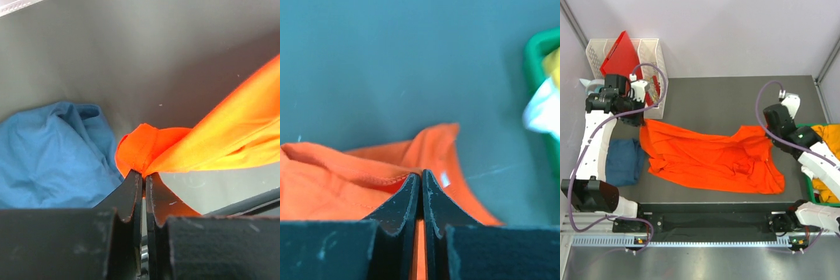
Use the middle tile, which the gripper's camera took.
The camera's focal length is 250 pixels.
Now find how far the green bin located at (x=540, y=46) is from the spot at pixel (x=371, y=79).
23.8 centimetres.
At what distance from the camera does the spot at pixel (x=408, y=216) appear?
8.0 centimetres.
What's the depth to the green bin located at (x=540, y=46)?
30.6 centimetres.
